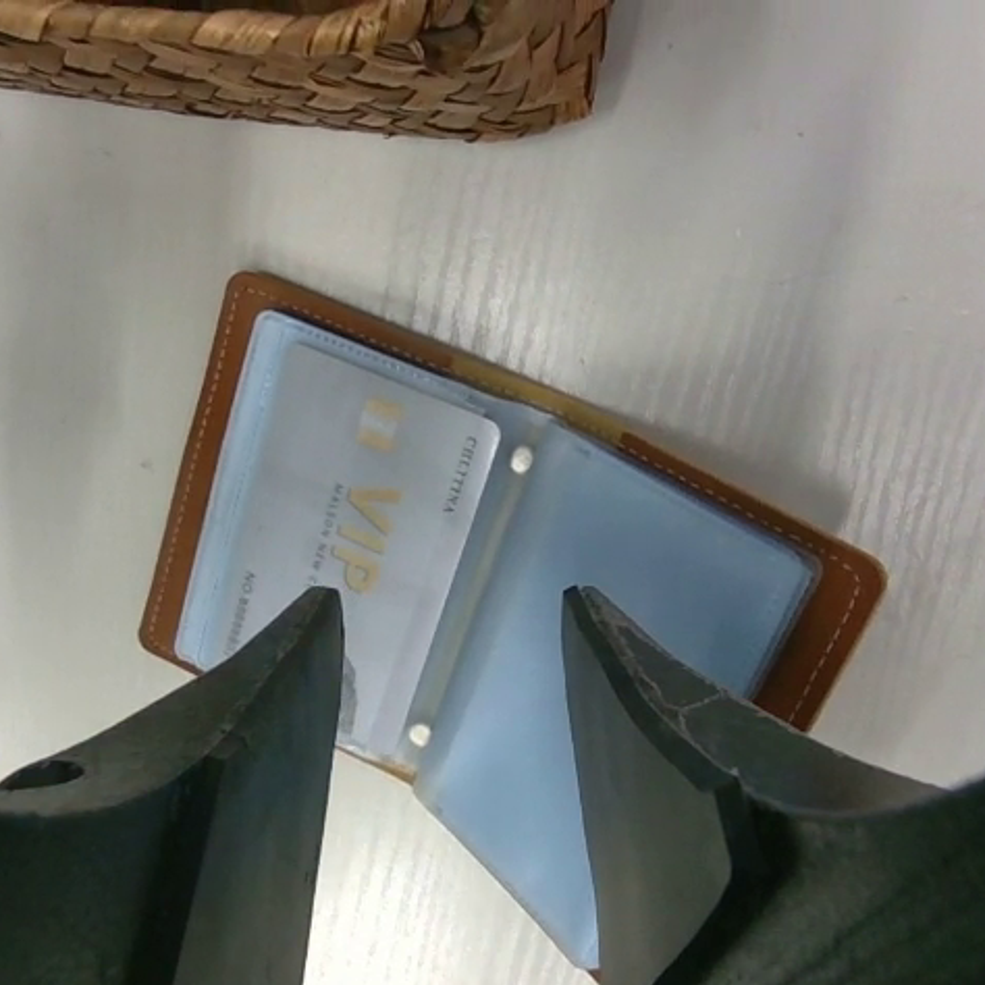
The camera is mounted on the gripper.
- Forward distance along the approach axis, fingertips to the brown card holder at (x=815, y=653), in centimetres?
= 0.5
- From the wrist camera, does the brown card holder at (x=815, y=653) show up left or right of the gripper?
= right
